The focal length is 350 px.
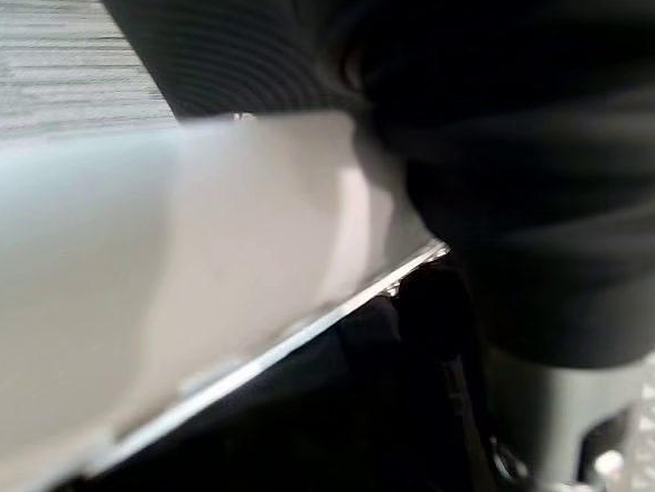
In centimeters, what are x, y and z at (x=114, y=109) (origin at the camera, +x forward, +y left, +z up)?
(58.8, 35.1, 22.5)

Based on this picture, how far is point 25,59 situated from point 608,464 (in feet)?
2.612

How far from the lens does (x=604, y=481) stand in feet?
0.255

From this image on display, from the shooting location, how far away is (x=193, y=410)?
0.060m

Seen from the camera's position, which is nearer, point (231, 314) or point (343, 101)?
point (343, 101)

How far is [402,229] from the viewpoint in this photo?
0.075m

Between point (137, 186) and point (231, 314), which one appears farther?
point (231, 314)

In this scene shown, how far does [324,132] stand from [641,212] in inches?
2.04

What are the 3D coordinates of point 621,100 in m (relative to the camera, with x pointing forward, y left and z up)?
(0.040, -0.033, 0.016)

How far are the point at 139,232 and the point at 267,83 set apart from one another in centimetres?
4.6

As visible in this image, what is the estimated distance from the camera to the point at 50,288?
0.072 metres

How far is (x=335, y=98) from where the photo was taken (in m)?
0.067

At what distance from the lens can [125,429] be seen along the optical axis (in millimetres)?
68

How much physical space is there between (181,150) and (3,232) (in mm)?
40

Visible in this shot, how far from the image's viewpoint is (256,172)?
76 mm

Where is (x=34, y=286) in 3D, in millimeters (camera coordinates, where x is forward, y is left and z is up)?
(71, 60, -8)

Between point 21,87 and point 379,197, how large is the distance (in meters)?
0.692

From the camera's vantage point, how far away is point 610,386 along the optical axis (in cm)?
6.3

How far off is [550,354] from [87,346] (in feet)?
0.299

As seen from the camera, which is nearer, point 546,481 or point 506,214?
point 506,214

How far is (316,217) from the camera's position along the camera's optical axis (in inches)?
3.83
